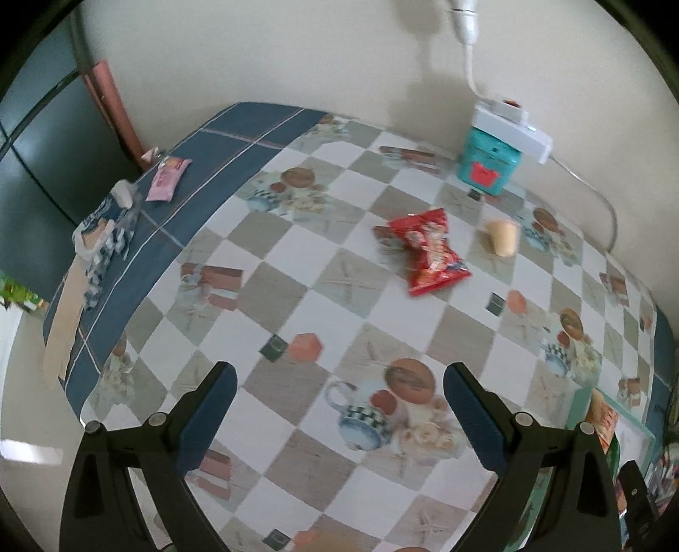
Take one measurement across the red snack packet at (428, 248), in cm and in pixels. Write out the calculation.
True size ≈ 8.1 cm
Opposite edges: (417, 214), (441, 287)
Apparent size = √((441 - 417)² + (287 - 214)²) = 77 px
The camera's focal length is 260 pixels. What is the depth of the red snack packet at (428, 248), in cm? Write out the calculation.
Distance from the camera = focal length × true size / apparent size = 260 × 8.1 / 77 = 27.4 cm
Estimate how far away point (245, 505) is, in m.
0.176
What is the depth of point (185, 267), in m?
0.287
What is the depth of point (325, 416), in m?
0.217
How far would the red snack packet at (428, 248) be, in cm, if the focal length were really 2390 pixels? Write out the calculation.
Distance from the camera = focal length × true size / apparent size = 2390 × 8.1 / 77 = 251.4 cm
